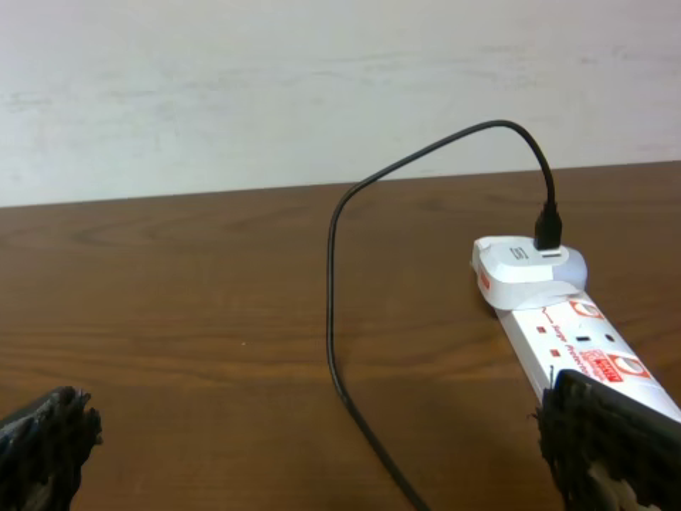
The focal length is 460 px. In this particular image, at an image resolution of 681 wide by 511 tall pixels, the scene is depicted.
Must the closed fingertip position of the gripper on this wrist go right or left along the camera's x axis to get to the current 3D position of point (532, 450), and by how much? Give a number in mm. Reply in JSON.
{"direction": "right", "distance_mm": 117}

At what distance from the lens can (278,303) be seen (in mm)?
394

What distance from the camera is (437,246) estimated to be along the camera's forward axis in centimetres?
45.5

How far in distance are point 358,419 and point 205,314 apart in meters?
0.17

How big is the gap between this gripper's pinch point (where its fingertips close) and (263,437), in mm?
206

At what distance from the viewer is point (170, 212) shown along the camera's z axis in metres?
0.56

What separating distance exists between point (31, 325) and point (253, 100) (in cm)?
35.0

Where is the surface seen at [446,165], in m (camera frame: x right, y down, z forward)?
(0.137, -0.118, 0.613)

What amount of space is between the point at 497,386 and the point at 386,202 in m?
0.28

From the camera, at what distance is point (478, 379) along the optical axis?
12.39 inches

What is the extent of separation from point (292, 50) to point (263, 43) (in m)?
0.04

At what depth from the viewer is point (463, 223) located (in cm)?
48.7

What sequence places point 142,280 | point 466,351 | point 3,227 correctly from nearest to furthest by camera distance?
point 466,351 → point 142,280 → point 3,227

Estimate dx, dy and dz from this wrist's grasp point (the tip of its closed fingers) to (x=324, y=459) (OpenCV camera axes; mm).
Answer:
(-2, 84, 173)

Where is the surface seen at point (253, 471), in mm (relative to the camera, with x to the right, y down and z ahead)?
(-50, 125, 262)

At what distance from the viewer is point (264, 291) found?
41.0 cm

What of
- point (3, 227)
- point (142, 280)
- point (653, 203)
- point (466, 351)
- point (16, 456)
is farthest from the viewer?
point (3, 227)

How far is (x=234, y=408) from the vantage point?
0.30 m

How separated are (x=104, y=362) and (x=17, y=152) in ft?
1.34

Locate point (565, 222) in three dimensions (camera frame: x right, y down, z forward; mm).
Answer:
(233, -35, 496)

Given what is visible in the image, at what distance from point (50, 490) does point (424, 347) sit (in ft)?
0.94

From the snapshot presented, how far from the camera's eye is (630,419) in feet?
0.25

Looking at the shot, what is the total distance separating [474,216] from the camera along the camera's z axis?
0.50 meters

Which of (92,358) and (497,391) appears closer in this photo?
(497,391)

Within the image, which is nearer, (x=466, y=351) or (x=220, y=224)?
(x=466, y=351)

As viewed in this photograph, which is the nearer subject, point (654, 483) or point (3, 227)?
point (654, 483)

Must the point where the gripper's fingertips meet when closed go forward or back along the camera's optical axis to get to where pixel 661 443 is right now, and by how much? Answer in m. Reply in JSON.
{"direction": "back", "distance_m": 0.025}
